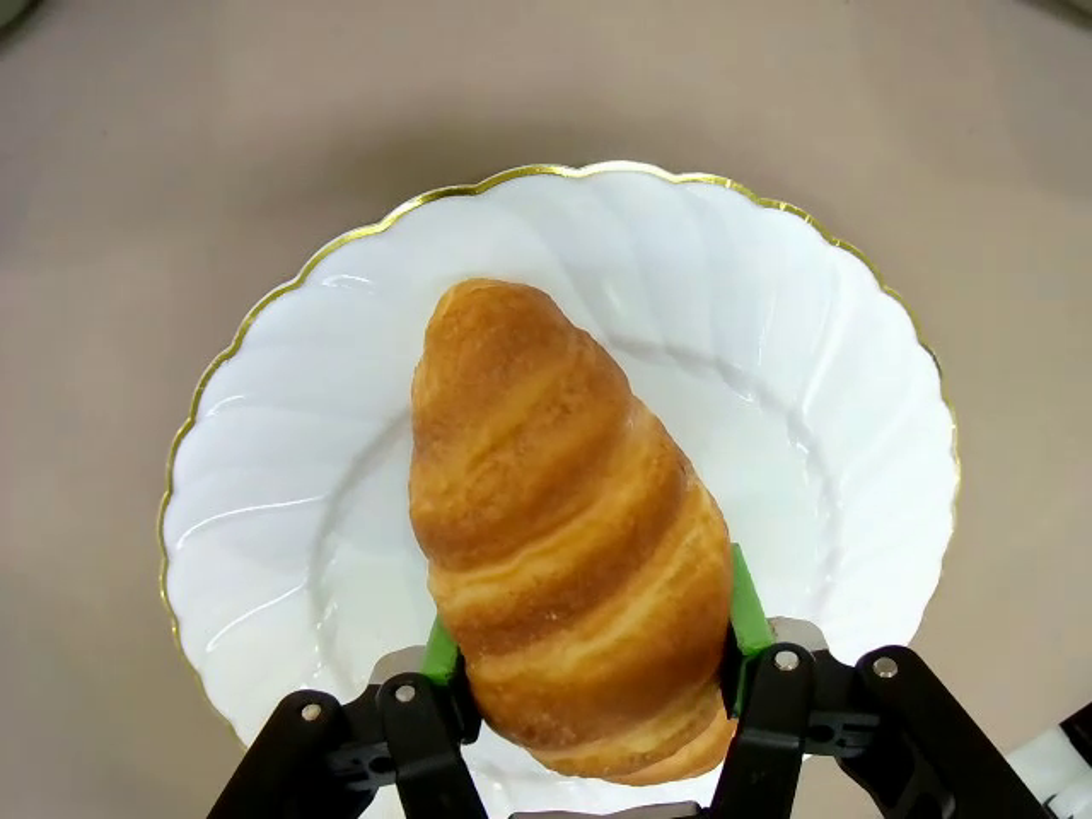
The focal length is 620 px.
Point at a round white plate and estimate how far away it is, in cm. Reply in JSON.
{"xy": [802, 376], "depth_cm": 14.0}
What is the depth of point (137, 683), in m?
0.162
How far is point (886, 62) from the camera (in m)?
0.125
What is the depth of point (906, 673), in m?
0.089
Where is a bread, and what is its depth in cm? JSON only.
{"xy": [563, 529], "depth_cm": 10.4}
